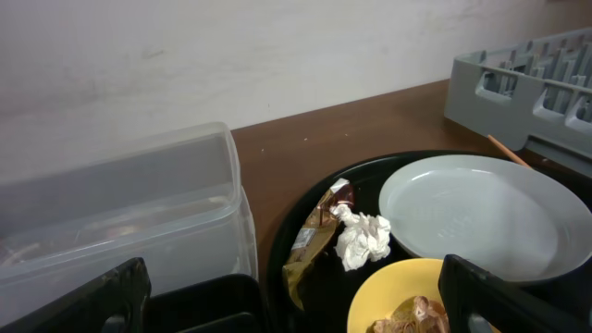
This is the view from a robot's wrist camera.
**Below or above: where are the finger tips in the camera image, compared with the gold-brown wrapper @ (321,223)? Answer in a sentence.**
In the camera image, the finger tips are below the gold-brown wrapper @ (321,223).

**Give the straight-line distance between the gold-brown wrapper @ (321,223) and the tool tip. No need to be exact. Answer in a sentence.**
From the fingertips, the distance to the gold-brown wrapper @ (321,223) comes to 22 cm.

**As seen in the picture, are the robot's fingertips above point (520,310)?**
Yes.

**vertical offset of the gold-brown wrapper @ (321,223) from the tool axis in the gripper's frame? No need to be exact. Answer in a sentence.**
The up/down offset of the gold-brown wrapper @ (321,223) from the tool axis, in the gripper's frame, is 12 cm down.

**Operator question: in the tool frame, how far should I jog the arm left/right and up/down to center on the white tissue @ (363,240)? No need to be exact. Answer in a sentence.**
To center the white tissue @ (363,240) on the tool axis, the gripper moves 6 cm right and 11 cm down.

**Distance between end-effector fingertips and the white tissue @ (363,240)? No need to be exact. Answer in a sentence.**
The white tissue @ (363,240) lies roughly 19 cm from the fingertips.

